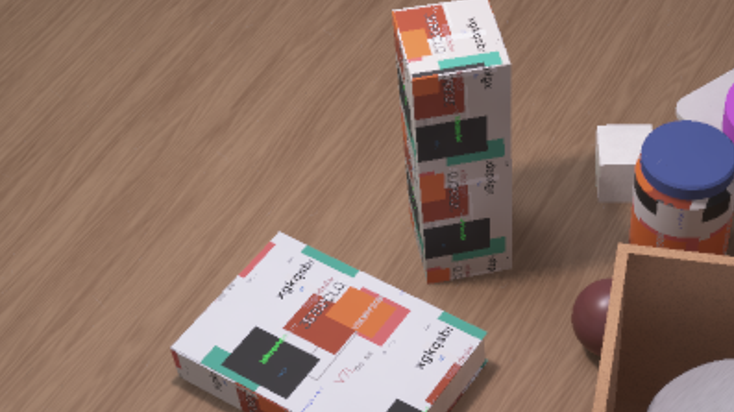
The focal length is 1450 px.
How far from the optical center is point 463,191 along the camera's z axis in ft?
3.498

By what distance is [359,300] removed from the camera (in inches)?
42.86

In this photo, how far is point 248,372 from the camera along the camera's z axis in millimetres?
1053

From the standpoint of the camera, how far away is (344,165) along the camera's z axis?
48.53 inches
